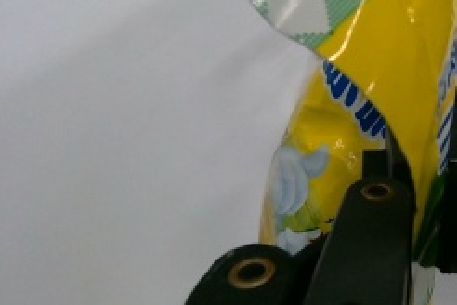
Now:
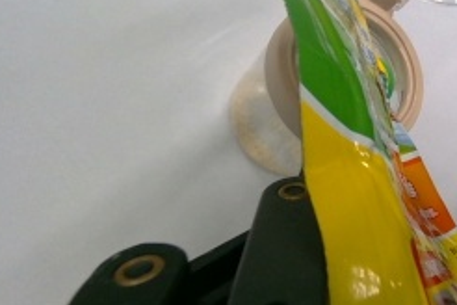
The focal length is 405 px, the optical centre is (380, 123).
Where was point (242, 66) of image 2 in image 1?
[300, 76]
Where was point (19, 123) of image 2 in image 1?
[163, 139]
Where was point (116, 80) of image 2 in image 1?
[216, 102]
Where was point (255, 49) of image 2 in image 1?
[306, 63]
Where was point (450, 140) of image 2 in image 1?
out of view
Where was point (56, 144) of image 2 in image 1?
[187, 149]
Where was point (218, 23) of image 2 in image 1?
[276, 51]
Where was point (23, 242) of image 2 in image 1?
[180, 215]
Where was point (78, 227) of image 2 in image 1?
[213, 203]
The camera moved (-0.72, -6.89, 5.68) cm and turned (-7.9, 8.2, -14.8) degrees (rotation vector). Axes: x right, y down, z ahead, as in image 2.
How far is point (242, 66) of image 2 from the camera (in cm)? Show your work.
Match in image 1: (300, 76)
Lens distortion: small
Without the rotation = (300, 76) rotated by (7.9, -8.2, 14.8) degrees = (258, -13)
Disparity in y = -13 − 66 = -79 px
Pixels from centre = -13 − 123 = -136 px
Depth = (focal length × move down − pixels from centre × move ahead) ÷ disparity = (405 × (-6.89) − (-136) × 5.68) ÷ (-79) = (-2790.45 − (-772.48)) ÷ (-79) = -2017.97 ÷ (-79) = 25.5 cm
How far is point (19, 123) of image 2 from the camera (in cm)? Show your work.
Match in image 1: (163, 139)
Lens distortion: too large to triangulate
Estimated depth ≈ 19.3 cm
